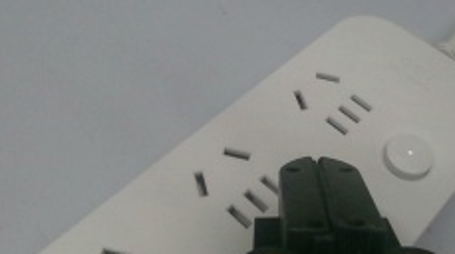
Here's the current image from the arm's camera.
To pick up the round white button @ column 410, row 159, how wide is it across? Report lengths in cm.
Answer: 1.4 cm.
